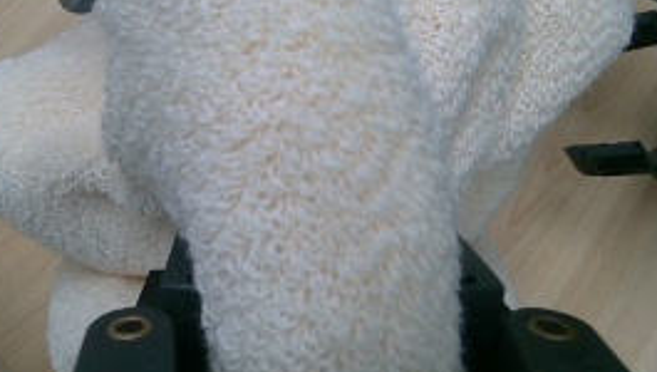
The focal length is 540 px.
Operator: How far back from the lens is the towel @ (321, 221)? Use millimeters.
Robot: The camera is 65 millimeters from the towel @ (321, 221).
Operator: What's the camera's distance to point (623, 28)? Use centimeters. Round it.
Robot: Close to 10 centimeters.
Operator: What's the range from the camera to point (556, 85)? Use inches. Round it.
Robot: Roughly 4 inches.
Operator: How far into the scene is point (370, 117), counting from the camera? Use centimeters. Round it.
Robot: It's 7 centimeters away.
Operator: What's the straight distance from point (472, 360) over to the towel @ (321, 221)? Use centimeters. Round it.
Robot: That's roughly 3 centimeters.
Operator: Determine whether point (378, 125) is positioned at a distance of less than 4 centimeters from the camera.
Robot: Nope
